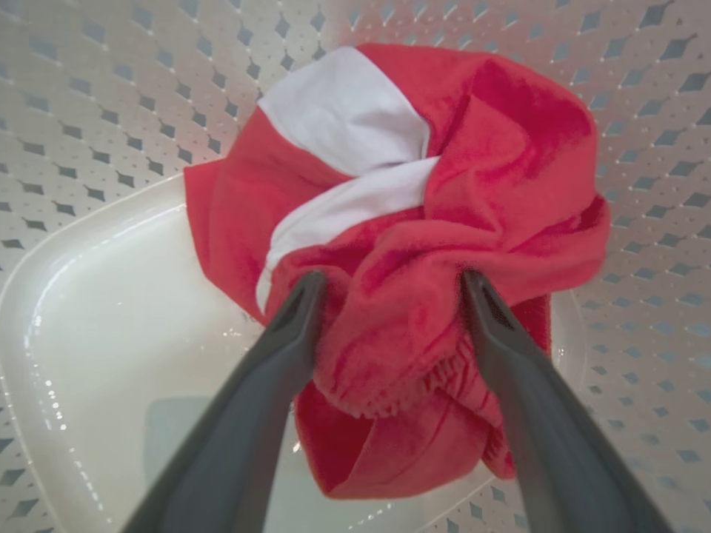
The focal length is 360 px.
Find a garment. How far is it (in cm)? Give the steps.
Location: (403, 175)
Edge pixels: (372, 44), (439, 484)
Size in the image = sqrt((439 - 372)**2 + (484 - 44)**2) = 445 px
Actual size ~ 14.8 cm
Distance = focal length * actual size / size in the image = 360 * 14.8 / 445 = 12.0 cm
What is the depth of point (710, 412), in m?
0.13
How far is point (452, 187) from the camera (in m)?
0.11
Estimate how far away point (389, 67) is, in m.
0.11
